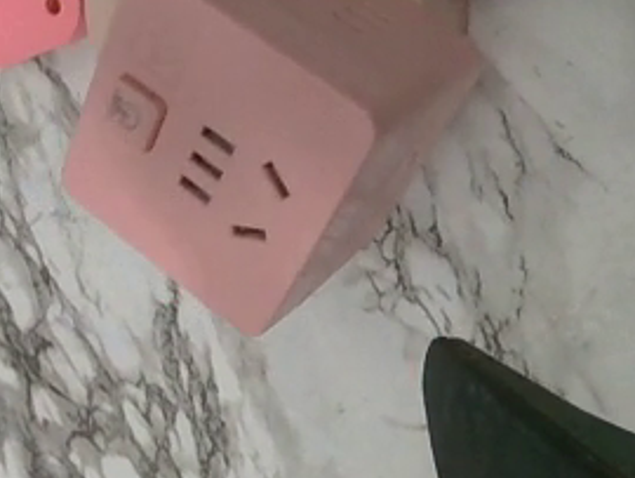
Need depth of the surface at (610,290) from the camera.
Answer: About 24.9cm
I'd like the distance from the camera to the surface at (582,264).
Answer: About 25.0cm
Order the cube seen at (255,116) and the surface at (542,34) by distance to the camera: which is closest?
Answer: The cube seen at (255,116)
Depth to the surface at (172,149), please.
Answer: About 18.5cm
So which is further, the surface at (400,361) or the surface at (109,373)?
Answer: The surface at (109,373)
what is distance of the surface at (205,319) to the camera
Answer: About 31.9cm
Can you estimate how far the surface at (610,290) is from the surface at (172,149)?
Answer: About 12.6cm
